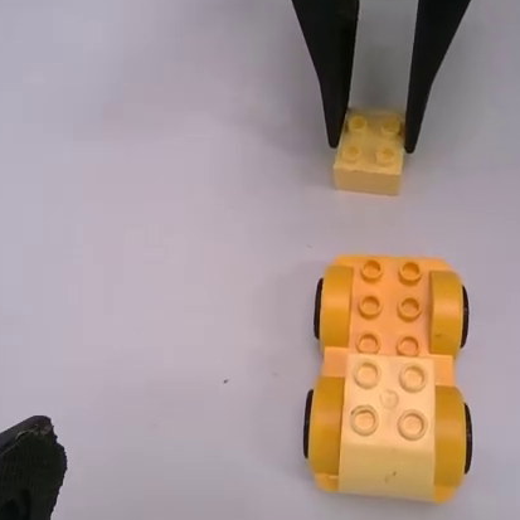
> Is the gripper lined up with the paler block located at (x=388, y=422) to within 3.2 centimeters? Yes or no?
No
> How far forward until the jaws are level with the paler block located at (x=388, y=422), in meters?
0.057
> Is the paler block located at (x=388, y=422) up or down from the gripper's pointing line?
down
